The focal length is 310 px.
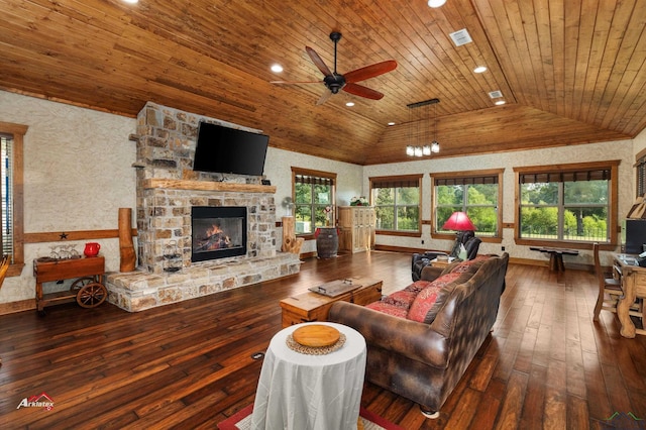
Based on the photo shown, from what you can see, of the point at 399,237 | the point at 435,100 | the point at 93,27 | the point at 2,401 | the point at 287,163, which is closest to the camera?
the point at 2,401

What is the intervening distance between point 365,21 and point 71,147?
4370 millimetres

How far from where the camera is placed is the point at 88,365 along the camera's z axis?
2734 mm

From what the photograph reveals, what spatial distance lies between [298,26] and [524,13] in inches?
91.3

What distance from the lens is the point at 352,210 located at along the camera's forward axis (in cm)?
912

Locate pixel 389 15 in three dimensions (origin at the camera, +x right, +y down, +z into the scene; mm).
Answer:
(722, -2178, 3375)

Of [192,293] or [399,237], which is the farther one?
[399,237]

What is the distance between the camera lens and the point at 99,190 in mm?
4727

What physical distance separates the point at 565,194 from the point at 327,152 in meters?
5.89

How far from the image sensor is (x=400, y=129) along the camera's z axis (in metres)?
8.13

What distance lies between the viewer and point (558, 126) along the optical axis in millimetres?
6645

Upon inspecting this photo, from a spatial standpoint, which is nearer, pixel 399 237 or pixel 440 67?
pixel 440 67

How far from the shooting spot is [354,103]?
637 cm

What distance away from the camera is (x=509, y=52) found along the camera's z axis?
149 inches

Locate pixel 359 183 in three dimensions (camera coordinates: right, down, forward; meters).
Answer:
(1.24, -1.07, 10.38)

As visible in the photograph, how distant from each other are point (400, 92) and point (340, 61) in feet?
5.68

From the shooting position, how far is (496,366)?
274 cm

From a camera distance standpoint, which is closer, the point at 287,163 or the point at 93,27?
the point at 93,27

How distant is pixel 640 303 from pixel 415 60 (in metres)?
4.13

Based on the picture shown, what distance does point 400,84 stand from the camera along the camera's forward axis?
5289mm

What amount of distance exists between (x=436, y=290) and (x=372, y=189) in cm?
819

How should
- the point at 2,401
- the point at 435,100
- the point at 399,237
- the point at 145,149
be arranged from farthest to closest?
the point at 399,237
the point at 435,100
the point at 145,149
the point at 2,401

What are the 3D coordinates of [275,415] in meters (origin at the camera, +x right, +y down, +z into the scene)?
(-0.25, 1.06, 1.64)
